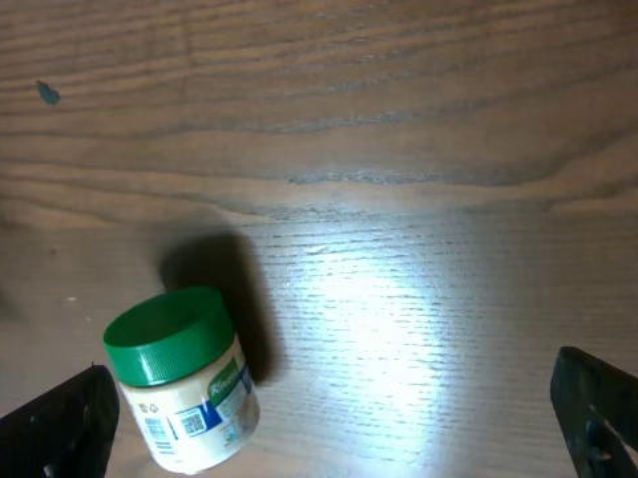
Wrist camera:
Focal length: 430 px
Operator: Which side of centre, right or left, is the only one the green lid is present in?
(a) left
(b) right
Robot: (a)
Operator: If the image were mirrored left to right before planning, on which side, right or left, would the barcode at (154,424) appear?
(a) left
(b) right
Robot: (b)
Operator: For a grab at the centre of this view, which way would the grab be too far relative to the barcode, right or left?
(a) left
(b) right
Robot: (b)
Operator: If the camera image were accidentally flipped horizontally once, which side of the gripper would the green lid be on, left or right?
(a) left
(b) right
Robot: (b)
